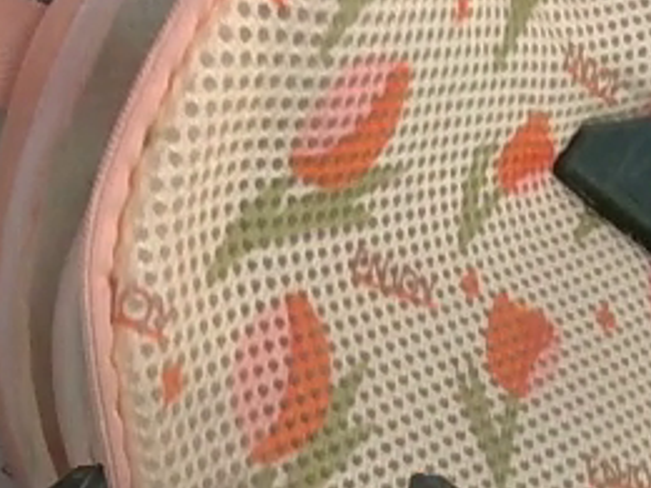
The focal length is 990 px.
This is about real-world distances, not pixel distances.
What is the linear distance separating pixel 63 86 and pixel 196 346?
0.154 feet

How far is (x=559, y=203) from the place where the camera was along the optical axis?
21.5 cm

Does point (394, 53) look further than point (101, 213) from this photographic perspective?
Yes

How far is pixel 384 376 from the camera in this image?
0.174m

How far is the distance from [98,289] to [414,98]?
7.0cm

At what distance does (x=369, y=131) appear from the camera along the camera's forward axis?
17.4 cm

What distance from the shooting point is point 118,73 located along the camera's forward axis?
0.157 m

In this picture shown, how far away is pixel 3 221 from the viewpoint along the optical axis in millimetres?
161

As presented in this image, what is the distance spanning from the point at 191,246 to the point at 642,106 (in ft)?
0.391

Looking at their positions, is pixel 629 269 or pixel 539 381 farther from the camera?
pixel 629 269

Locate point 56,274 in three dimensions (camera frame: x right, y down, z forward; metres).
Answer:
(-0.042, 0.005, 0.153)

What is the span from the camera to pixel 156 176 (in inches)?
5.61

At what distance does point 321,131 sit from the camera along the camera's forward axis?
0.546 feet

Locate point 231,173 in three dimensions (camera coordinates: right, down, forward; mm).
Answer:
(-15, -11, 155)

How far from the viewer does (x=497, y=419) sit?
184 mm

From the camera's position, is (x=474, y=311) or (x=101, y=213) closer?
(x=101, y=213)

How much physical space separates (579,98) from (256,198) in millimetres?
87

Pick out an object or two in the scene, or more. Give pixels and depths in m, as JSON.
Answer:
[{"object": "laundry bag", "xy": [489, 271], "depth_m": 0.196}]
